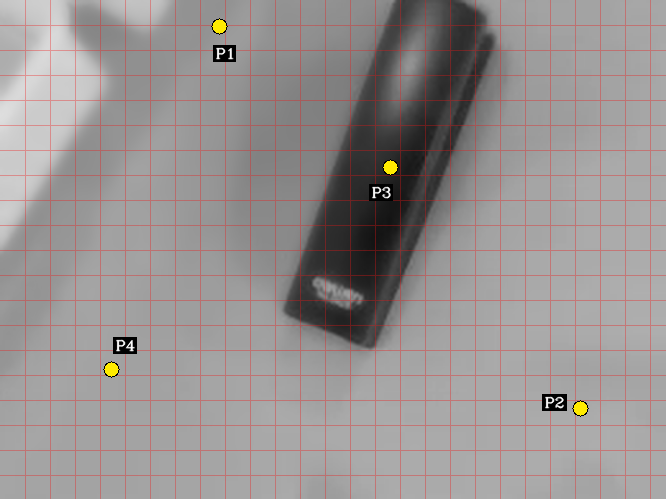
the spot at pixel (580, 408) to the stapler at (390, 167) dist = 11.0 centimetres
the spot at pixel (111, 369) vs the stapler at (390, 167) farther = The spot at pixel (111, 369)
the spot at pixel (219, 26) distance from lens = 33.8 centimetres
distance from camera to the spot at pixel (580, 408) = 31.4 centimetres
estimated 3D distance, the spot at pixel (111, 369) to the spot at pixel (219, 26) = 13.3 centimetres
